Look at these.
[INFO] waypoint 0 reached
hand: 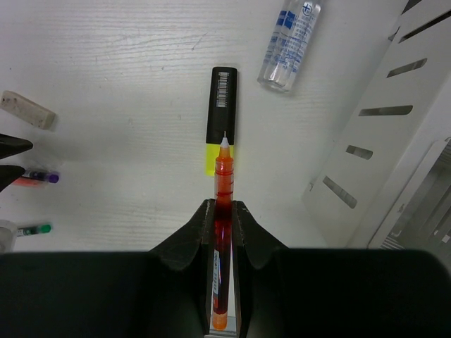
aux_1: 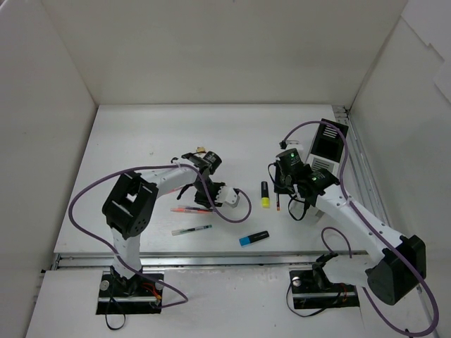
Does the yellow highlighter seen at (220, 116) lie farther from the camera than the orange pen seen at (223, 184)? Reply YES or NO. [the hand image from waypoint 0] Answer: YES
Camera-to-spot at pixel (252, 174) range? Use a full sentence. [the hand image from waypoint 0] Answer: From where the picture was taken, the spot at pixel (252, 174) is about 0.28 m away.
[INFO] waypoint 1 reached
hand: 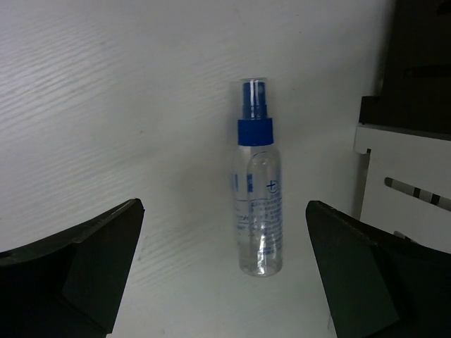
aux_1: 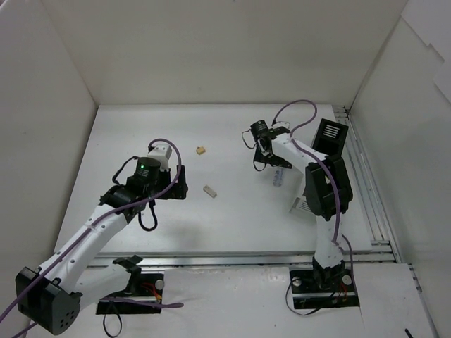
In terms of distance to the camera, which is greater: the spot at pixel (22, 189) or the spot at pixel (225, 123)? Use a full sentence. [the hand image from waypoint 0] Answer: Depth comparison of the spot at pixel (22, 189) and the spot at pixel (225, 123): the farther is the spot at pixel (22, 189).
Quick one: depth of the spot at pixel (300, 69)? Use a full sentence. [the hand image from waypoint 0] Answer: Looking through the camera, the spot at pixel (300, 69) is about 0.26 m away.
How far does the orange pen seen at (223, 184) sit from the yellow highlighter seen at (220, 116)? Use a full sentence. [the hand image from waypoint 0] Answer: A straight line from the yellow highlighter seen at (220, 116) to the orange pen seen at (223, 184) would be 0.14 m long.
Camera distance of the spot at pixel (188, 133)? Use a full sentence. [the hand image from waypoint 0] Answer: Relative to the camera, the spot at pixel (188, 133) sits at a depth of 0.28 m.
